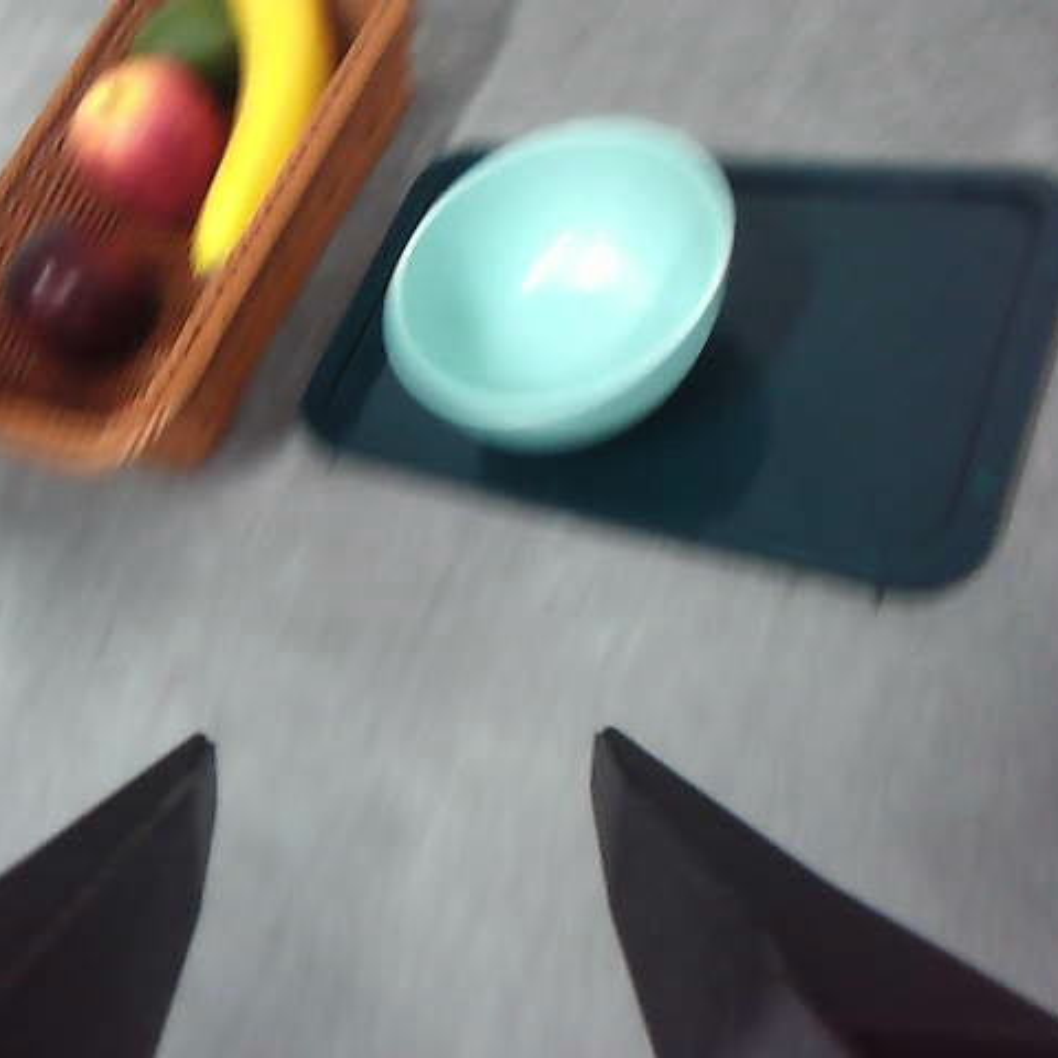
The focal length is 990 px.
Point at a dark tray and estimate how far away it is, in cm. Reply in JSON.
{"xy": [845, 428], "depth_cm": 33.6}
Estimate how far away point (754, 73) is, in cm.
42.6
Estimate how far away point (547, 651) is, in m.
0.346
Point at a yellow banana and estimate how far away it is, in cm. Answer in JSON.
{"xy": [285, 34], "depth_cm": 47.7}
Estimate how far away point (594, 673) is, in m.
0.336
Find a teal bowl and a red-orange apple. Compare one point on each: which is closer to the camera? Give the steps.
Teal bowl: pixel (554, 292), depth ~ 40.1 cm
Red-orange apple: pixel (148, 131), depth ~ 47.3 cm
Compare the depths: 40.1 < 47.3
Answer: teal bowl
